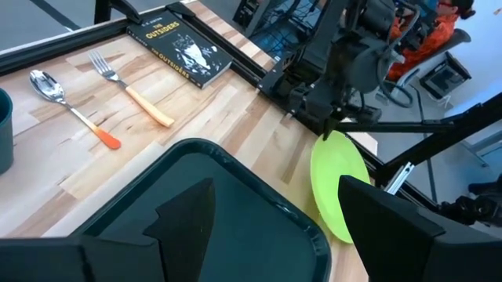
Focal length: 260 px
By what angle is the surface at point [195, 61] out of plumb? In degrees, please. 88°
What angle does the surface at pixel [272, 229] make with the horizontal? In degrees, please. 1°
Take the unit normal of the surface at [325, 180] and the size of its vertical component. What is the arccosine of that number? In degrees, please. 21°
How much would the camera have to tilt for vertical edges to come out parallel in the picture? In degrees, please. 44°
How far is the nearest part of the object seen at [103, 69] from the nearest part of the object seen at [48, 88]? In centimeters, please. 8.0cm
